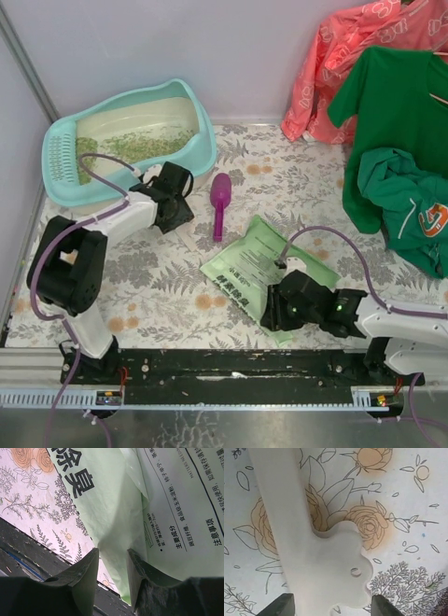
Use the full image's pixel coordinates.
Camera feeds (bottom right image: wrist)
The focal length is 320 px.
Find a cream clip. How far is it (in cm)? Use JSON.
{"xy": [307, 549], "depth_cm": 16.0}
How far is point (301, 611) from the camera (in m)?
0.18
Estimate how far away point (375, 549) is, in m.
0.18
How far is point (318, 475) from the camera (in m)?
0.16
